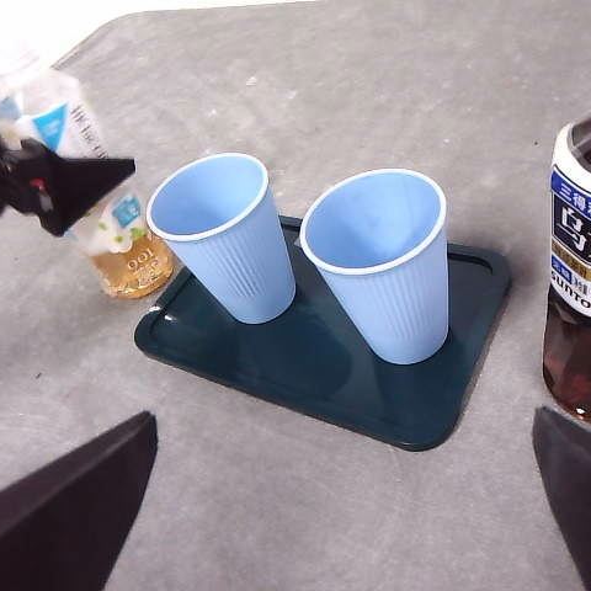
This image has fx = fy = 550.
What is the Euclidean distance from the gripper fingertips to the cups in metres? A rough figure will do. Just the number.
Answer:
0.24
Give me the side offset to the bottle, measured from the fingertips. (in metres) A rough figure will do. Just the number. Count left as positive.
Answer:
0.17
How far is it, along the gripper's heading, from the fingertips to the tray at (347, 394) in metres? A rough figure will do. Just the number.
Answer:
0.21
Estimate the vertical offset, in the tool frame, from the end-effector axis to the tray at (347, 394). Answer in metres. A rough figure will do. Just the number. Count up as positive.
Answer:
-0.12
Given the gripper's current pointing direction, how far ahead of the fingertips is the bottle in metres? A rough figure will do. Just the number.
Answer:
0.32
